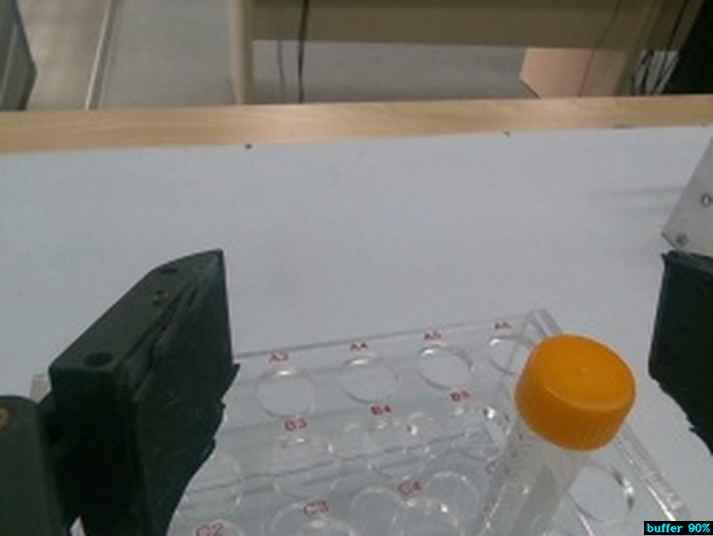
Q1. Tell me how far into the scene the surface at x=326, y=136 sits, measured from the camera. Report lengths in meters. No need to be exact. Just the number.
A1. 0.46

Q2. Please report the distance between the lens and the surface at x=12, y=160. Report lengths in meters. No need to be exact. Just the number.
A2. 0.36

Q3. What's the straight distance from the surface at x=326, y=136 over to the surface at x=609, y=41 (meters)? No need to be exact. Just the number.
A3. 1.50

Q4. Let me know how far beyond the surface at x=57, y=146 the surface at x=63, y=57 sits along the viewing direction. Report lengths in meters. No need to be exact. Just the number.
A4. 1.67

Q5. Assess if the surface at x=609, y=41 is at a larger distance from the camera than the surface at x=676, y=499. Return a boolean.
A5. true

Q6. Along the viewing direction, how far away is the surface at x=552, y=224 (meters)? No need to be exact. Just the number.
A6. 0.36

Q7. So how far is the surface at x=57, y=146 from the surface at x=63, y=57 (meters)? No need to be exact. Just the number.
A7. 1.97

